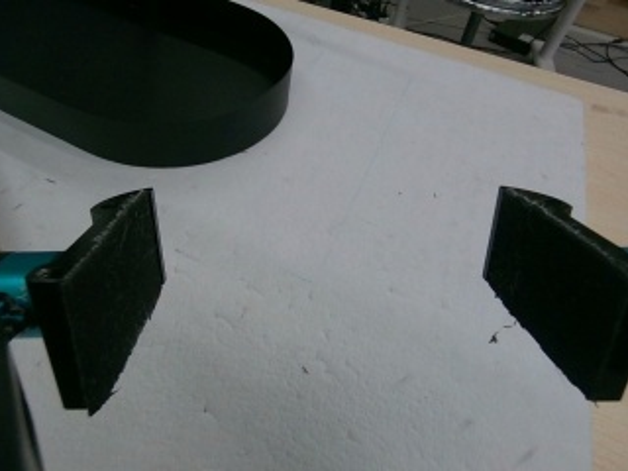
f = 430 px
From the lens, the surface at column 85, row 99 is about 10.3 inches away.
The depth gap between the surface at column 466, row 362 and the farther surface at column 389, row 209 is 2.1 inches.
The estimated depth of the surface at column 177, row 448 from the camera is 5.6 inches.
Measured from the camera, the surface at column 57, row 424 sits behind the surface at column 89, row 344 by 2.9 inches.
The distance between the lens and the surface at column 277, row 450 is 5.8 inches.
